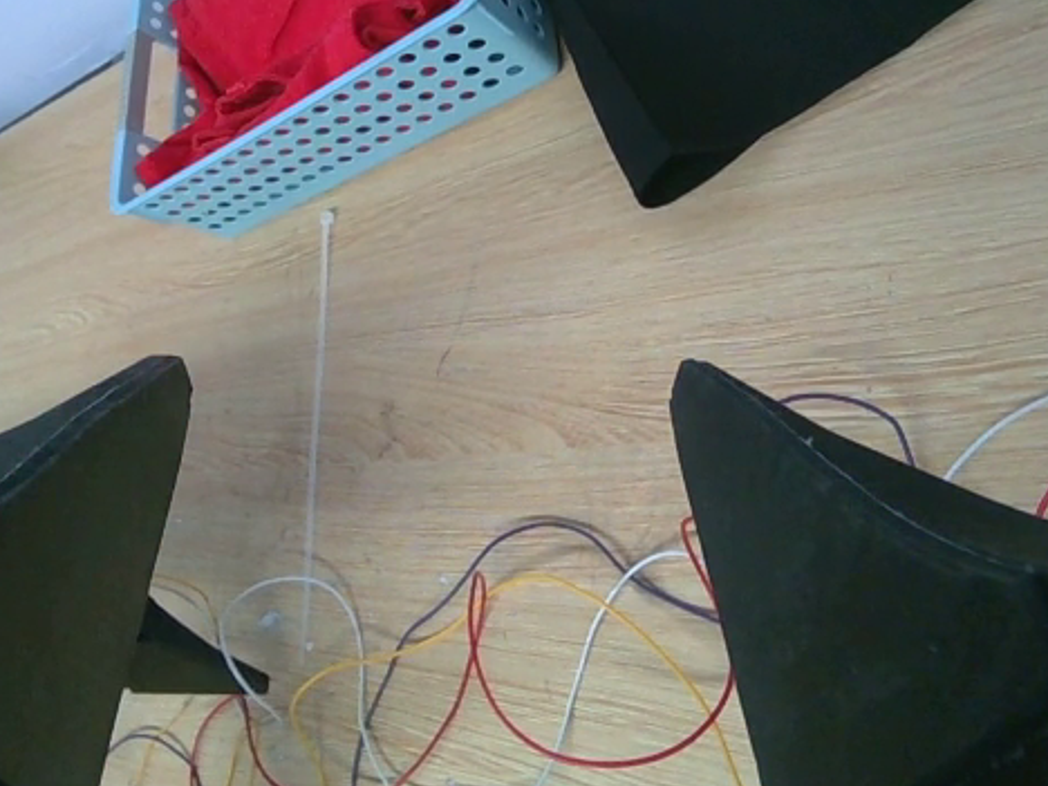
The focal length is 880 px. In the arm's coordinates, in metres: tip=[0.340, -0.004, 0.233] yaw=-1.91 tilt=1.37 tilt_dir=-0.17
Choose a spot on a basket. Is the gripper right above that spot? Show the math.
Basket: at (491, 45)
Where the gripper would land: (855, 528)
Gap right in the picture: about -0.104 m
Gap up in the picture: about 0.224 m
Picture right, in the arm's axes = (cos(yaw), sin(yaw)) = (cos(-1.91), sin(-1.91)) = (-0.333, -0.943)
Picture up, in the arm's axes = (-sin(yaw), cos(yaw)) = (0.943, -0.333)
Move = gap right * picture right + gap up * picture up = -0.104 * (-0.333, -0.943) + 0.224 * (0.943, -0.333) = (0.246, 0.023) m
Goal = tip + move = (0.340, -0.004) + (0.246, 0.023) = (0.586, 0.019) m
Length of the move = sqrt(0.246^2 + 0.023^2) = 0.247 m
Lined up (within 0.02 m)? 0.247 >= 0.02, so no
